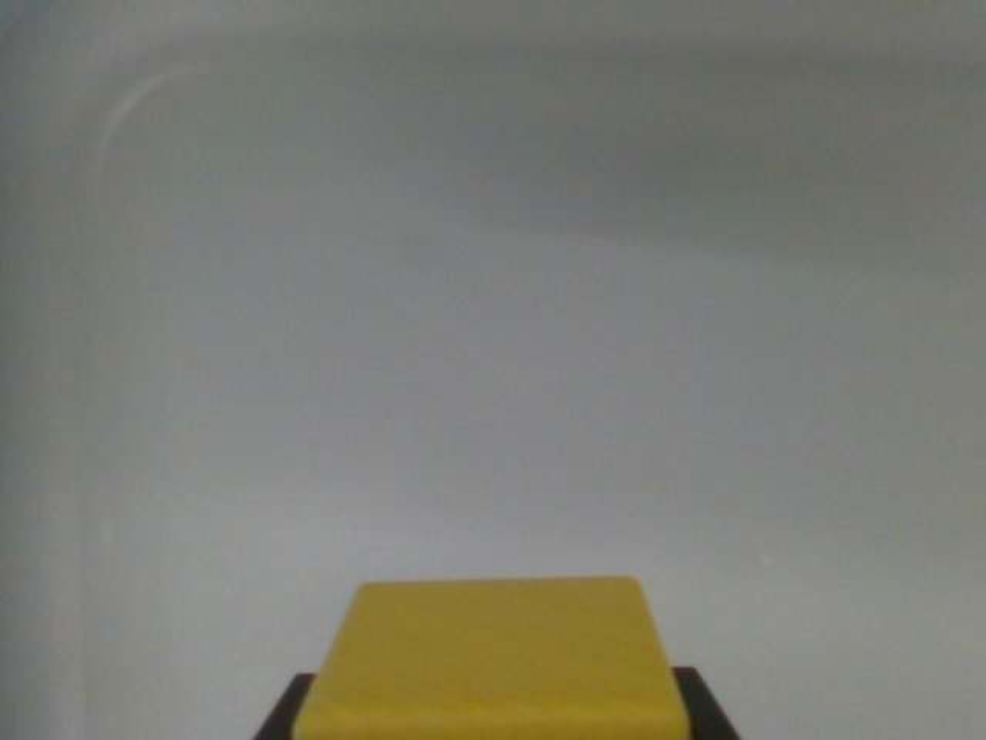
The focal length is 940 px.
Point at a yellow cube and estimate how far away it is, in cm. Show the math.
Pixel: (535, 659)
Edges: (325, 659), (664, 659)
Span in pixels = 664 - 325 = 339 px
True span ≈ 4.3 cm
Distance from the camera = focal length * true span / span in pixels = 940 * 4.3 / 339 = 11.9 cm
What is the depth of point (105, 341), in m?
0.329
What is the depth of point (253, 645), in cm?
34.5
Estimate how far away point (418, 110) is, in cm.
31.7
